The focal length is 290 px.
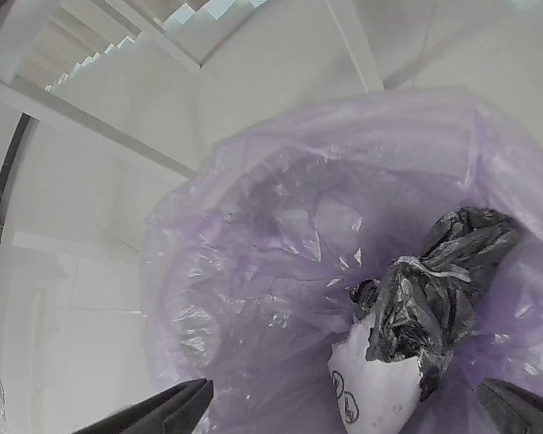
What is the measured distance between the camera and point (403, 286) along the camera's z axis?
12.3 cm

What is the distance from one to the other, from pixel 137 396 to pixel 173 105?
663 mm

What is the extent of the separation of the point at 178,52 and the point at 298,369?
717mm

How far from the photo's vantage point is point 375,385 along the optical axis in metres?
0.174

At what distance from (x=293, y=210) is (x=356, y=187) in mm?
40

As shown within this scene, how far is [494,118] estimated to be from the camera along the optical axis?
0.093m

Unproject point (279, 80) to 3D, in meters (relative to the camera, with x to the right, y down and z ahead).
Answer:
(0.008, -0.256, 0.521)

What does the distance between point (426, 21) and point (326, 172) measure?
17.66 inches

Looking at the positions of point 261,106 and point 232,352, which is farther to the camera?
point 261,106

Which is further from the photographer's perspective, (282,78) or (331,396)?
(282,78)

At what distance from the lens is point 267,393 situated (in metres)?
0.175

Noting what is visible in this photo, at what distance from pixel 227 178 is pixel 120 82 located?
109.4 cm

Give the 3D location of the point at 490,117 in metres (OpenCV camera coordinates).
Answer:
(0.088, -0.044, 0.094)

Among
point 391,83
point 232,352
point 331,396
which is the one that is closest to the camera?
point 232,352

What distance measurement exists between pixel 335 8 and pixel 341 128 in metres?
0.227

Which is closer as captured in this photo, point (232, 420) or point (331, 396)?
point (232, 420)

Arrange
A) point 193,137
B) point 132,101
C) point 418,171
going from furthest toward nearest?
point 132,101 → point 193,137 → point 418,171

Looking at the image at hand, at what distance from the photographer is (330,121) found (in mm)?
140

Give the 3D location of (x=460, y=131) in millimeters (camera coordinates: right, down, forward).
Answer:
(78, -39, 103)

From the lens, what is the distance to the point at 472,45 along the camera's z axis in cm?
33.4

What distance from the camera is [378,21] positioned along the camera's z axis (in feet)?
1.447

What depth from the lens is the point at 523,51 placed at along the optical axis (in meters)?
0.286

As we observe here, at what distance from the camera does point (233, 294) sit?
176 mm
